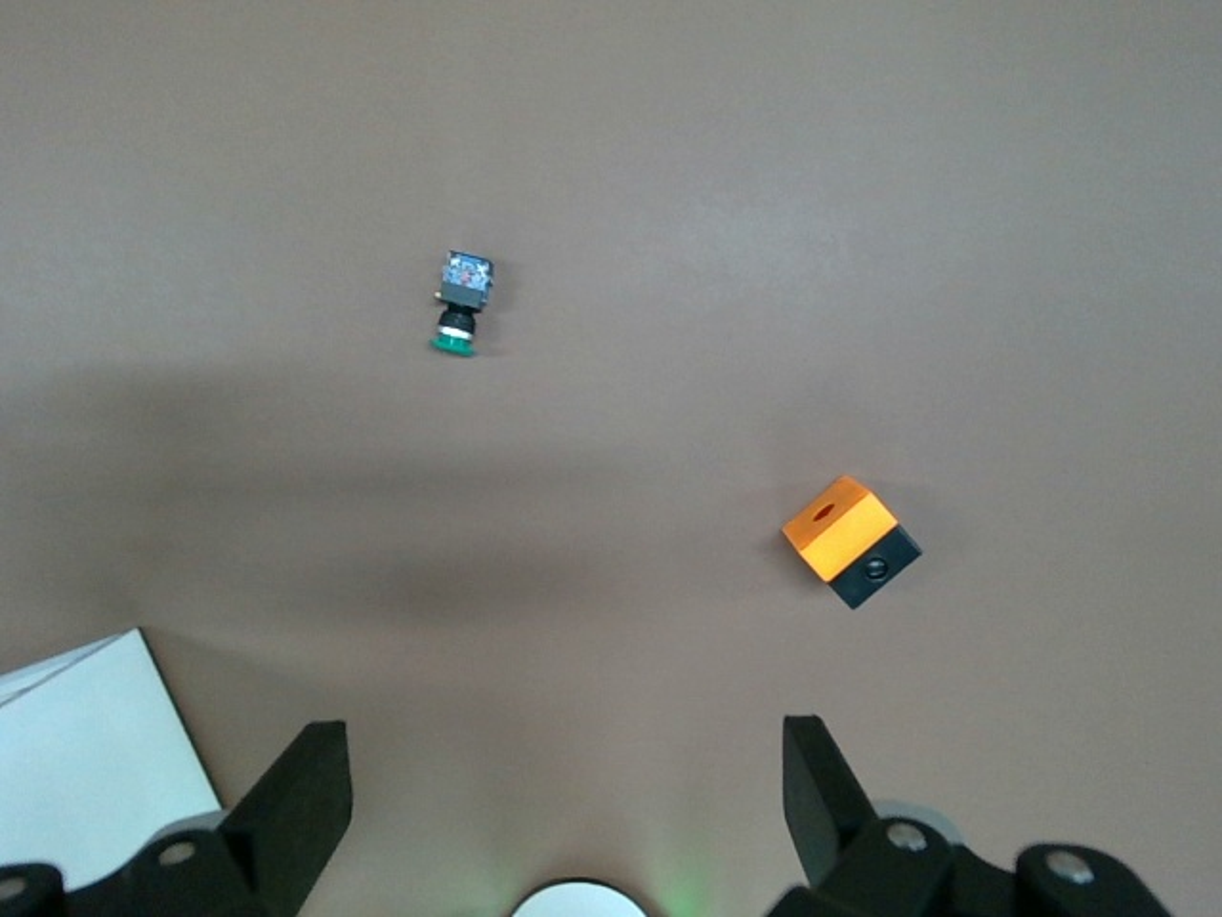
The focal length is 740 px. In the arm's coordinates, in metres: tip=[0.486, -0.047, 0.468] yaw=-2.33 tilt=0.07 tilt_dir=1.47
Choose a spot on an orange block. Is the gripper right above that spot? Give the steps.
Orange block: at (846, 520)
Spot straight below the gripper: (626, 445)
Offset right in the image ≈ 0.170 m
Offset up in the image ≈ -0.050 m
Image right, in the arm's axes = (cos(yaw), sin(yaw)) = (cos(-2.33), sin(-2.33)) = (-0.688, -0.725)
Image up, in the arm's axes = (-sin(yaw), cos(yaw)) = (0.725, -0.688)
Move = offset right * image right + offset up * image up = 0.170 * (-0.688, -0.725) + (-0.050) * (0.725, -0.688) = (-0.153, -0.089) m
New position = tip + move = (0.486, -0.047) + (-0.153, -0.089) = (0.333, -0.136) m
Distance to move = sqrt((-0.153)^2 + (-0.089)^2) = 0.177 m
Lined up (within 0.02 m)? 0.177 >= 0.02, so no
